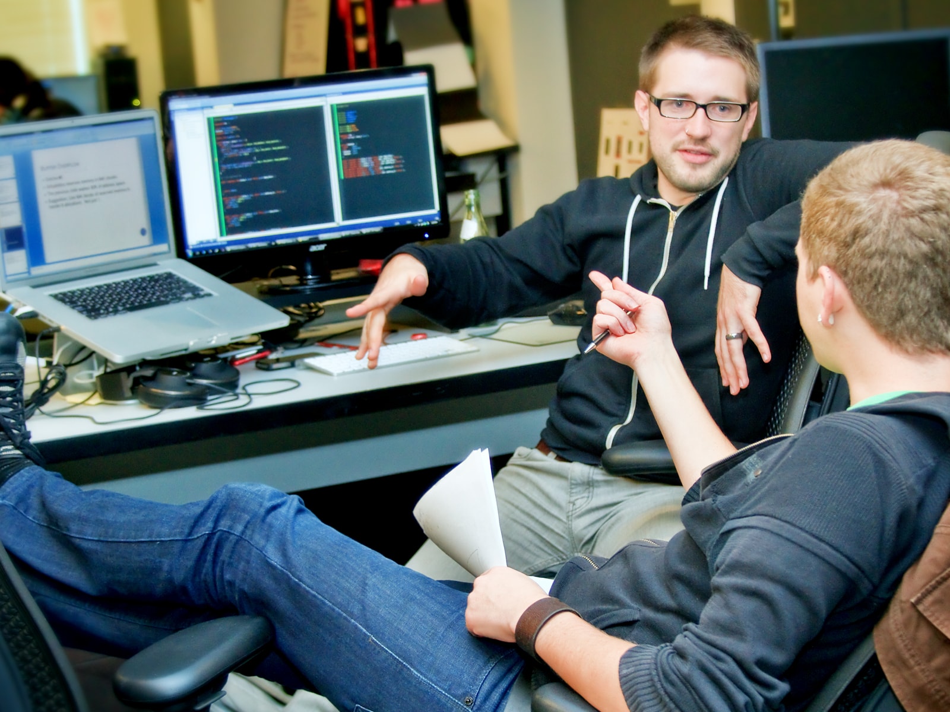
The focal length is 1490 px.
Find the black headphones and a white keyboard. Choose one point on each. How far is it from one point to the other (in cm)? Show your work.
Black headphones: pixel (170, 382), depth ~ 227.4 cm
White keyboard: pixel (390, 355), depth ~ 246.0 cm
Difference across the image ~ 32.9 cm
Depth difference = 246.0 - 227.4 = 18.6 cm
Distance = sqrt(difference across the image**2 + depth difference**2) = sqrt(32.9**2 + 18.6**2) = 37.8 cm
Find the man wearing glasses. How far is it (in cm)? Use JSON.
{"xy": [656, 256], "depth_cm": 226.2}
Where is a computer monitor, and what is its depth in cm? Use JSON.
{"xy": [306, 174], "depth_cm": 260.0}
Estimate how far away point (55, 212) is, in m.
2.410
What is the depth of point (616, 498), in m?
2.166
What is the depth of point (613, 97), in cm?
325.4
